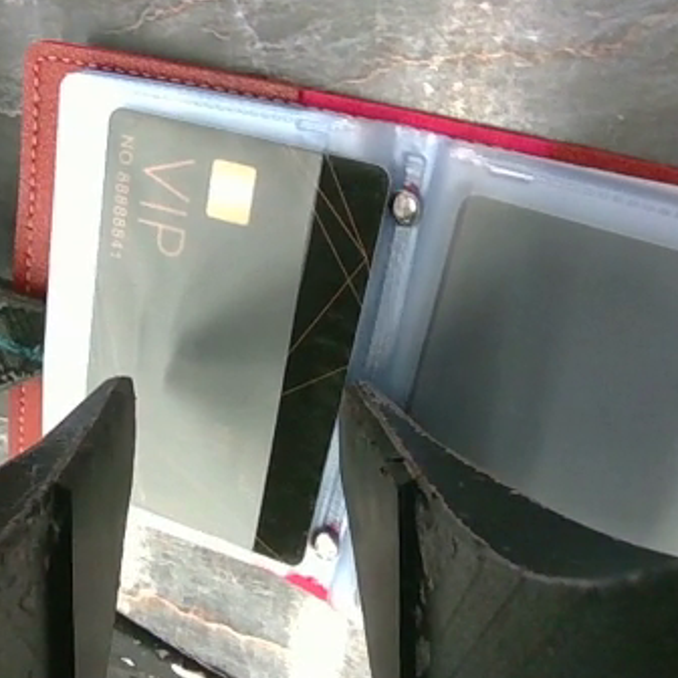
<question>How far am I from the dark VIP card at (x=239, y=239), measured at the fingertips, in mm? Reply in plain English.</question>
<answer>Distance from the claw tips to the dark VIP card at (x=239, y=239) is estimated at 30 mm.</answer>
